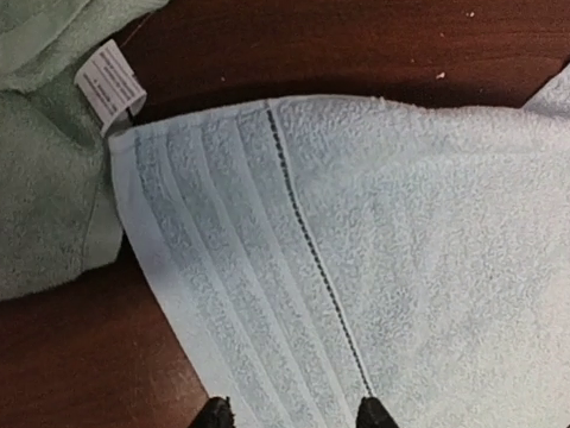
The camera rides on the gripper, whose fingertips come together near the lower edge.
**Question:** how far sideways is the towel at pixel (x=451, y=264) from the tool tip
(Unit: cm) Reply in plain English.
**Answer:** Something like 8.3 cm to the right.

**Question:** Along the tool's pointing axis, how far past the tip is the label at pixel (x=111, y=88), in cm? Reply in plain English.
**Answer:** 8.2 cm along the approach axis.

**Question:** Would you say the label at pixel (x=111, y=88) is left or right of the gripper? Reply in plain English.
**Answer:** left

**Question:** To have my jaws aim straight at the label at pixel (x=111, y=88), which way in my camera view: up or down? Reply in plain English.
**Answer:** Go up.

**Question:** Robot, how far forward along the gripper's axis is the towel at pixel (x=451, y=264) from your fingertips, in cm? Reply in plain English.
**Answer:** 10.5 cm forward.

